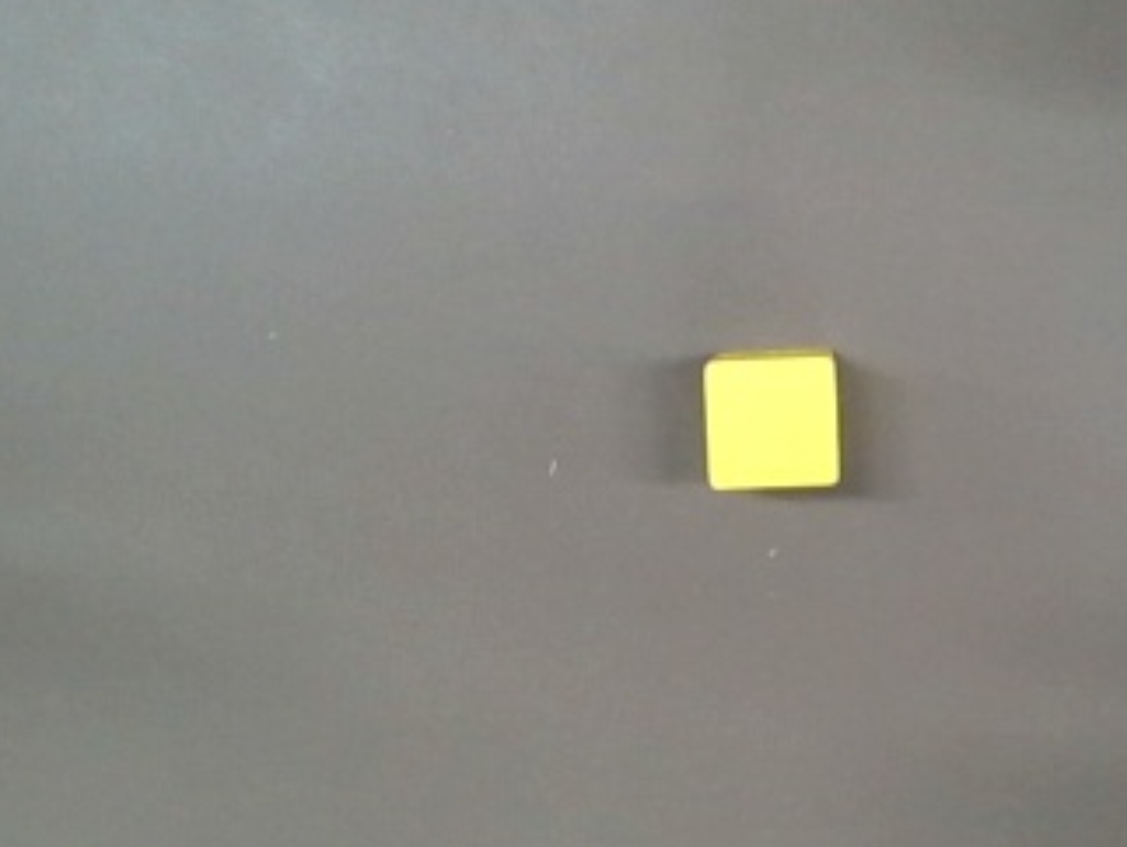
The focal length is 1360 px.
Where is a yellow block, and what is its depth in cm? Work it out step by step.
Location: (771, 400)
Edge pixels: (771, 355), (771, 488)
Size in the image = 488 - 355 = 133 px
Actual size ≈ 5.1 cm
Depth = focal length × actual size / size in the image = 1360 × 5.1 / 133 = 52.2 cm
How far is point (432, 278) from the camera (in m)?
0.566
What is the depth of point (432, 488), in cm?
57.6
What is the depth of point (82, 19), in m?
0.561
